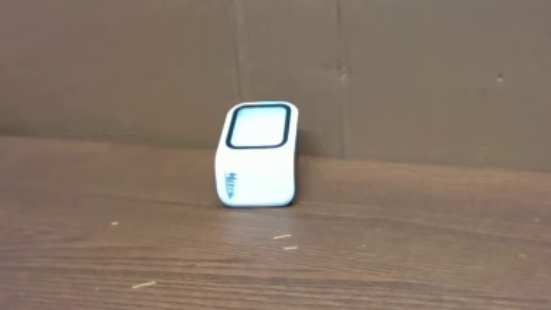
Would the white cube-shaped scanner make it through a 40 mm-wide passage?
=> nope
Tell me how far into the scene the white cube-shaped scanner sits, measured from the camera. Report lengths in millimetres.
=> 519
